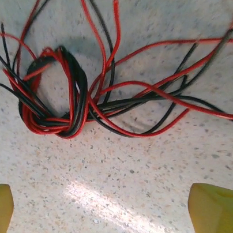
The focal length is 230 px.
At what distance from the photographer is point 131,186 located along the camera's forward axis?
20.9 cm

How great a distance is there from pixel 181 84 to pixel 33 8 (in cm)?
19.5

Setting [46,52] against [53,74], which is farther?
[53,74]

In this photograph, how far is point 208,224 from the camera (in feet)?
0.271

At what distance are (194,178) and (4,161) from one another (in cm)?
21.3

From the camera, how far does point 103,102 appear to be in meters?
0.219

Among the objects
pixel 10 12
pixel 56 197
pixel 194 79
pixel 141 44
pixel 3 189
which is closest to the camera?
pixel 3 189

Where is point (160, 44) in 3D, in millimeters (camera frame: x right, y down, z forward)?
(39, -65, 205)

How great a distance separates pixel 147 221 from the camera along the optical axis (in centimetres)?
20.3

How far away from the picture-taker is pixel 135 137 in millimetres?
202

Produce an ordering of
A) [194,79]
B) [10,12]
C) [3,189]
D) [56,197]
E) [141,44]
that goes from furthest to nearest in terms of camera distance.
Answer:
[10,12] → [56,197] → [141,44] → [194,79] → [3,189]

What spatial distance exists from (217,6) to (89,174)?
0.188 meters

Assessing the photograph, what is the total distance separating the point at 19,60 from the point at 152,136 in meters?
0.182

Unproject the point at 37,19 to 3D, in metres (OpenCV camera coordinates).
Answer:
(-0.093, -0.115, 0.256)

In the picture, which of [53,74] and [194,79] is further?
[53,74]

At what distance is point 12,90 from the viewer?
23.7 cm

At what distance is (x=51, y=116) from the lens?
235 millimetres

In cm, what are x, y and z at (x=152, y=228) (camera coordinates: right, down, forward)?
(3.1, 9.8, 20.1)

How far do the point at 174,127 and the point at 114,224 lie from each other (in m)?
0.106

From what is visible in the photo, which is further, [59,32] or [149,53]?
[59,32]

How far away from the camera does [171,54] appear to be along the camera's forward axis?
202mm

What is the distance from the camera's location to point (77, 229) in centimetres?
22.5

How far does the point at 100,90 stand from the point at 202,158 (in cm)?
10.7
